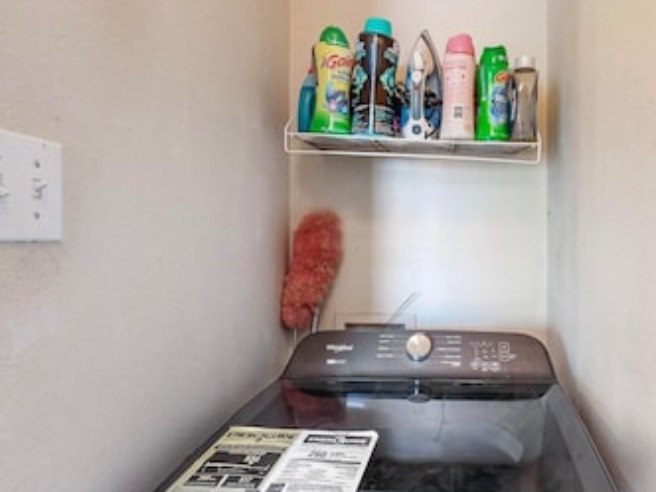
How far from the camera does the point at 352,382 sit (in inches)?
51.9

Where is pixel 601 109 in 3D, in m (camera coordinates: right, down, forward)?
(0.55, -0.27, 1.04)

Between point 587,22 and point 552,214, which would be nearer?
point 587,22

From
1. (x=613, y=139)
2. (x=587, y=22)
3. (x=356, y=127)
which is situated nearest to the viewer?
(x=613, y=139)

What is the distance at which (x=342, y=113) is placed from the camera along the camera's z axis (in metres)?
1.38

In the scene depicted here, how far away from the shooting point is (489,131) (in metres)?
1.36

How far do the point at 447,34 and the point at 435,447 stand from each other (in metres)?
1.21

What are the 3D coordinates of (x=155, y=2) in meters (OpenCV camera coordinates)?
(-0.26, -0.38, 0.91)

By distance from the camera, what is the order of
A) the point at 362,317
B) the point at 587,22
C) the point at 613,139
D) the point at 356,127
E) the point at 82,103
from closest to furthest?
1. the point at 82,103
2. the point at 613,139
3. the point at 587,22
4. the point at 356,127
5. the point at 362,317

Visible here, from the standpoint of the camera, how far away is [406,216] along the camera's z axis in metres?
1.67

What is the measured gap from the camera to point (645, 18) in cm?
80

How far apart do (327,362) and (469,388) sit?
0.35 metres

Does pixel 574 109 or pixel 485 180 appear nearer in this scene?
pixel 574 109

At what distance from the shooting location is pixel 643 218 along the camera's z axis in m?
0.81

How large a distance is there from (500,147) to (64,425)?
1.15 m

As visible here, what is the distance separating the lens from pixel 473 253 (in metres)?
1.64

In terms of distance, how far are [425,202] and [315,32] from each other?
622 mm

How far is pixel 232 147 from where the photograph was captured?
123 centimetres

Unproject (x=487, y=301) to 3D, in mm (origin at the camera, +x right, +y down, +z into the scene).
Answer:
(487, 165, 1629)

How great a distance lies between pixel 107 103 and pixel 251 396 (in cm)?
79

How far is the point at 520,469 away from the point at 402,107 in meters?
0.92

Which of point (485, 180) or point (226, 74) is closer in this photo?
point (226, 74)

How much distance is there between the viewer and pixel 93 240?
77 centimetres
